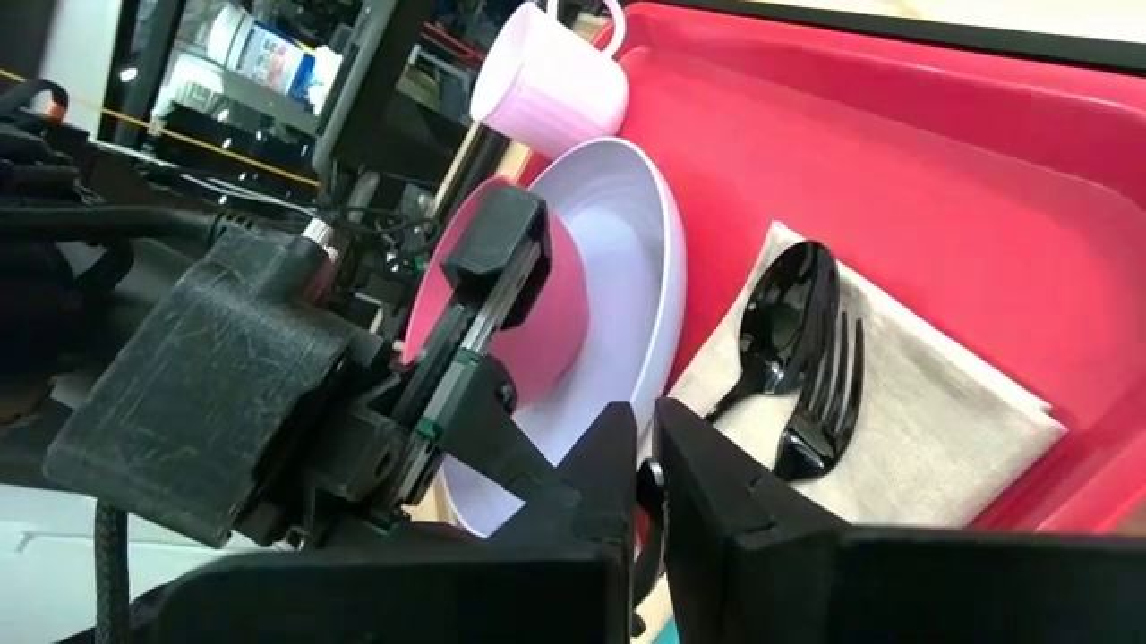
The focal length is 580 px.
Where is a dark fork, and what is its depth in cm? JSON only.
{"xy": [821, 426], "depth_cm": 21.0}
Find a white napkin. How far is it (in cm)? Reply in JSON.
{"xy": [957, 428], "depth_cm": 17.1}
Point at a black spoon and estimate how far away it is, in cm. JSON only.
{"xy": [797, 287], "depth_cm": 21.3}
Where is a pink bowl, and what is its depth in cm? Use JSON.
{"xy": [534, 347], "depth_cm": 30.2}
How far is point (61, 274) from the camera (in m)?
0.145
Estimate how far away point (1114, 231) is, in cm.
16.2
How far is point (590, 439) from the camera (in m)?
0.085
